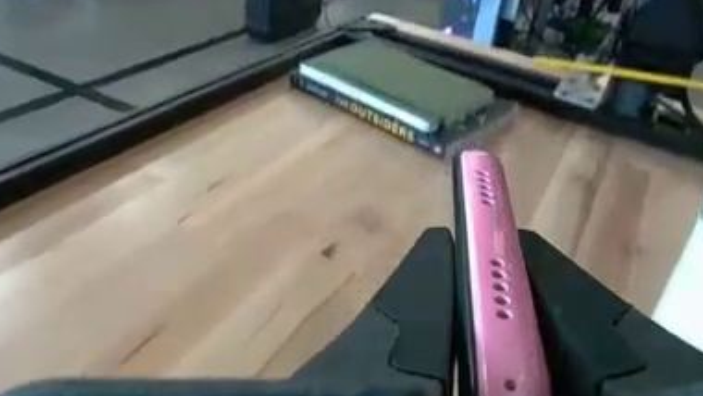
In the actual world, the pink phone at (489, 308) is how far from pixel (8, 0)? Report lengths in centimetres.
365.5 cm

Could you work out the distance between pixel (652, 345) and pixel (637, 211)? Report lengths in centimetres.
51.9 cm

Say whether the pink phone at (489, 308) is located less than 5.2 cm from the camera that shot this.
No

How far does the camera sit from pixel (637, 211)? Report lengths in centimetres.
52.8 cm

Distance of pixel (171, 326) from the lens? Report lengths in centimetres.
37.6 cm

How far does pixel (163, 111) lie from the point of view of this shot? Report lengths in centimetres.
55.7 cm

How far away from the viewer does pixel (8, 0) sit? Report lengths in centimetres.
313.2 cm

